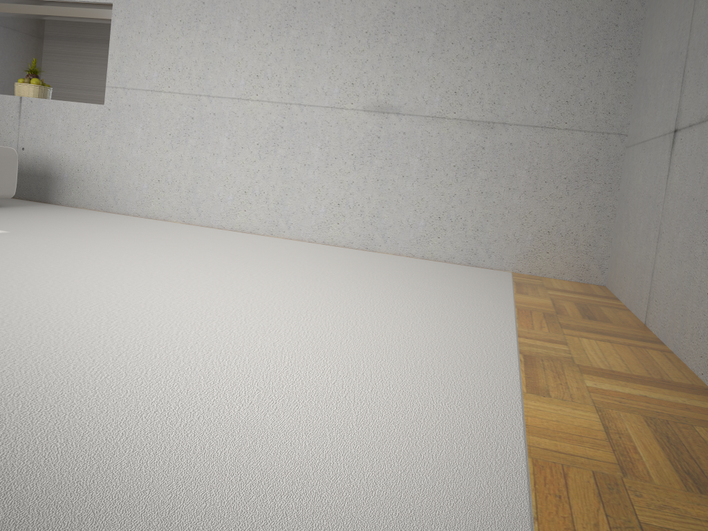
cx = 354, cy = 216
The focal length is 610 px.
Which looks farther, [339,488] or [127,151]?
[127,151]

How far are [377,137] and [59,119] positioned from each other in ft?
10.4

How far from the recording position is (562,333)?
2.98m

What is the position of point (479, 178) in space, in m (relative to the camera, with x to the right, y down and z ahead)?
(1.03, -0.31, 5.00)

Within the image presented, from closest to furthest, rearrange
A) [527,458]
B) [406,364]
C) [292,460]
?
[292,460]
[527,458]
[406,364]

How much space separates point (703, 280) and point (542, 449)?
4.69 ft

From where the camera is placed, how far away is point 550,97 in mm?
4838

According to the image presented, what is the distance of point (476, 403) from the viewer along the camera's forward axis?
6.20 feet

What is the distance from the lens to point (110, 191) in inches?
230

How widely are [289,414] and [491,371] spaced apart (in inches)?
35.5

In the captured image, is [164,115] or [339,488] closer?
[339,488]

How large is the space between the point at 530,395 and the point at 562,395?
0.40 ft

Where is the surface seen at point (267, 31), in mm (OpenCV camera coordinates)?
(-764, -1629, 5379)

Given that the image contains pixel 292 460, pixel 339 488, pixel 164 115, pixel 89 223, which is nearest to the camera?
pixel 339 488

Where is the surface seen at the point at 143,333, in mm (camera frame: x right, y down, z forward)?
(-757, 421, 2198)

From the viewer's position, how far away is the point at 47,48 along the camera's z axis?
10.7 metres

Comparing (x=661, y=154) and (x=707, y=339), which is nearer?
(x=707, y=339)

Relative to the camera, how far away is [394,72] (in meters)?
5.13

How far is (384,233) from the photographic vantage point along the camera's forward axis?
17.1 feet

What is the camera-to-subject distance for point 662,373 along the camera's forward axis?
2475mm

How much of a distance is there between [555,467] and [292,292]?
1879 mm

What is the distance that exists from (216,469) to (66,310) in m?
1.35

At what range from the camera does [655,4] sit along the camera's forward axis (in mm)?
4360
